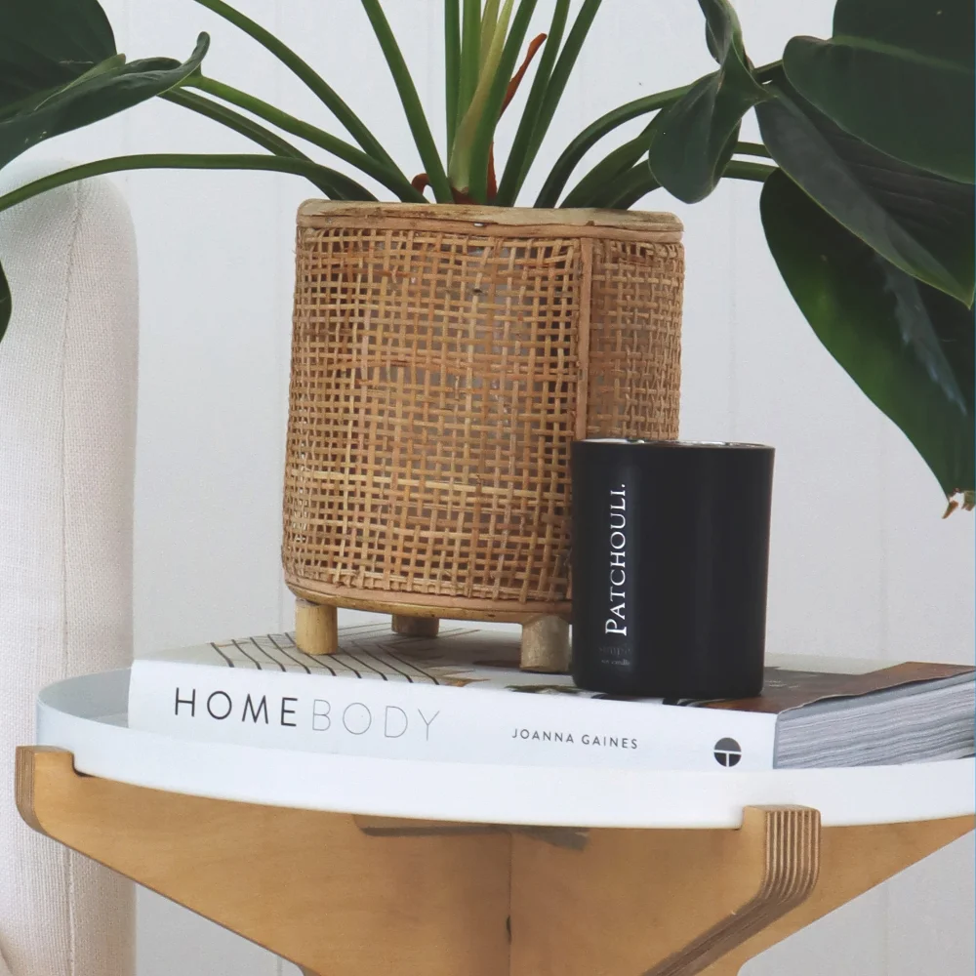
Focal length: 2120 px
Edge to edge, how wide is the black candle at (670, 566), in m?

0.083 metres

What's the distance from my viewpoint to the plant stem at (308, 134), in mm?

1025 millimetres

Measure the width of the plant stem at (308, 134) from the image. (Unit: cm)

0.8 centimetres

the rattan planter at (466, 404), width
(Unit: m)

0.183 metres

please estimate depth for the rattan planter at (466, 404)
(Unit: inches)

38.1 inches

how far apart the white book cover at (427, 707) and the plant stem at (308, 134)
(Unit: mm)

297 millimetres

